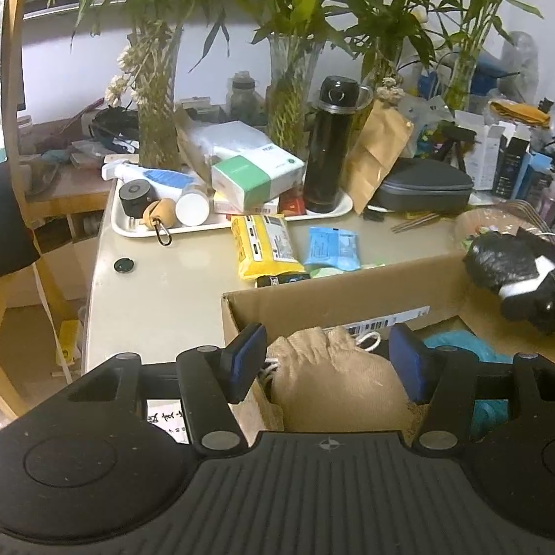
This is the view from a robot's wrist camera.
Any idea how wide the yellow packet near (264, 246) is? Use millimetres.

I'd estimate 75 mm.

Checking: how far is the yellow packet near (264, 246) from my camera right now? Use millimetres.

Maybe 494 mm.

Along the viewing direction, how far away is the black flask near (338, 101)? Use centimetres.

Maybe 55.0 cm.

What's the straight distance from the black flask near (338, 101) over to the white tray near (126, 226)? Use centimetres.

39.8 cm or so.

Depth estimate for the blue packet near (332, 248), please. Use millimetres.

About 551 mm.

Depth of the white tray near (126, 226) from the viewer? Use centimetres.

53.8 cm.

